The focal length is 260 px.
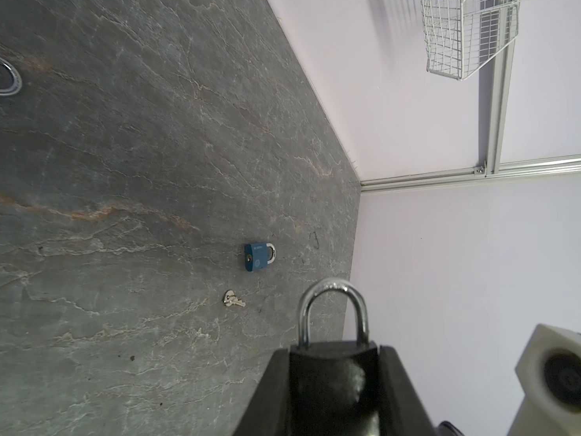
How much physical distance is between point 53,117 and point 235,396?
13.87 inches

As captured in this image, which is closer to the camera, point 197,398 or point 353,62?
point 197,398

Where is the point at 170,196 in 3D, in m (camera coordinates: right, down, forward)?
(-0.129, -0.023, 0.318)

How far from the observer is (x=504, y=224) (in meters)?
0.643

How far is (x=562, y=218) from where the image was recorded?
0.578m

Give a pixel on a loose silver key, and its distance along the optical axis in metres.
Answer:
(233,300), 0.383 metres

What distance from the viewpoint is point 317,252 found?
1.943 ft

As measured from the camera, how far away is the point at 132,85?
0.950ft

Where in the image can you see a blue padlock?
(256, 257)

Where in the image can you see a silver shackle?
(332, 301)

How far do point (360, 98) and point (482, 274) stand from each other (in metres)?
0.526

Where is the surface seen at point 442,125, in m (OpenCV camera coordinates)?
(0.402, -0.227, 0.643)

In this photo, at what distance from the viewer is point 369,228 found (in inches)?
32.30

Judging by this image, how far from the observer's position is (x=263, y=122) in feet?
1.497

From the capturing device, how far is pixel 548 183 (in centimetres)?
62.3

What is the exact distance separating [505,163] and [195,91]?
31.27 inches

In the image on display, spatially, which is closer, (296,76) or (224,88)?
(224,88)

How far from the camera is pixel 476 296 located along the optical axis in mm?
612

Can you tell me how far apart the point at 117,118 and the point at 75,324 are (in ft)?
0.568

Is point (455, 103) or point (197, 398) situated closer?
point (197, 398)
